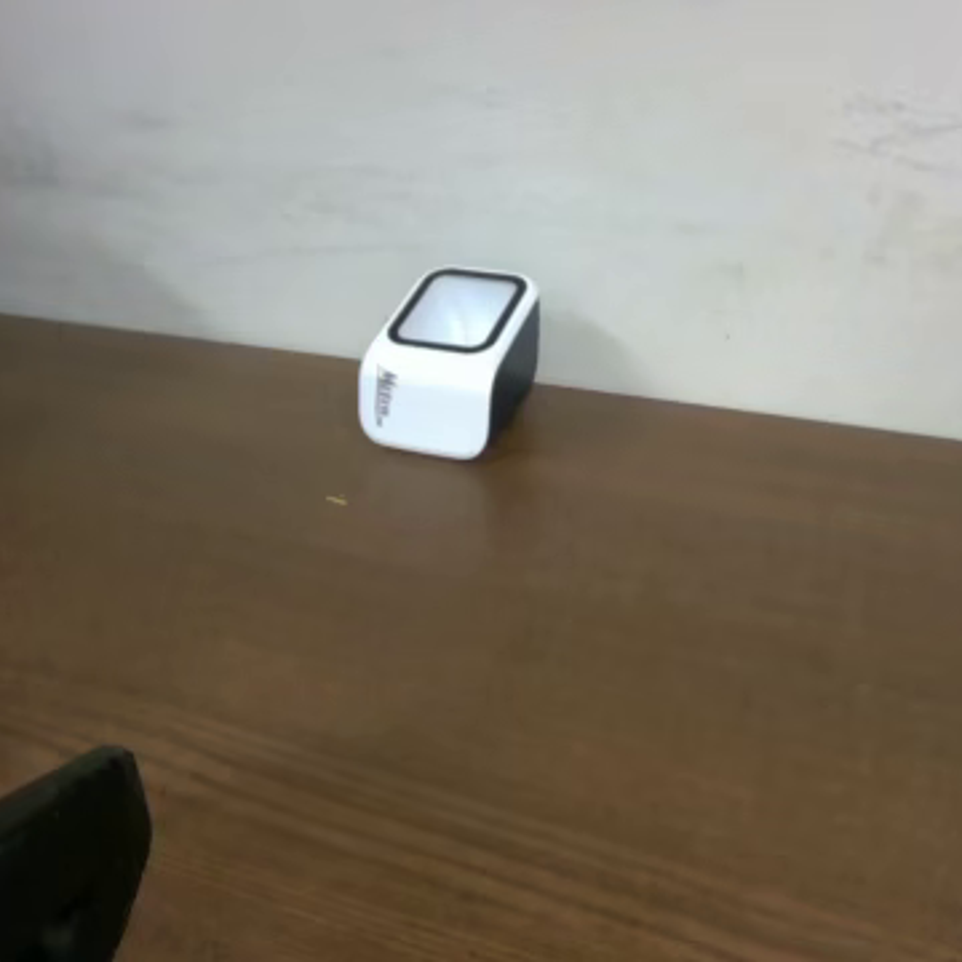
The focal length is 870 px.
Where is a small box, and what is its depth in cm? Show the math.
Pixel: (450, 359)
Opposite edges: (369, 349), (533, 373)
Size in the image = sqrt((533 - 369)^2 + (373 - 349)^2) = 166 px
Real size: about 11.1 cm
Depth = focal length * real size / size in the image = 870 * 11.1 / 166 = 58.2 cm
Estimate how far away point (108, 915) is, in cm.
8.8
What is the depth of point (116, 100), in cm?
66.1
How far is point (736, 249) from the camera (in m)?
0.574
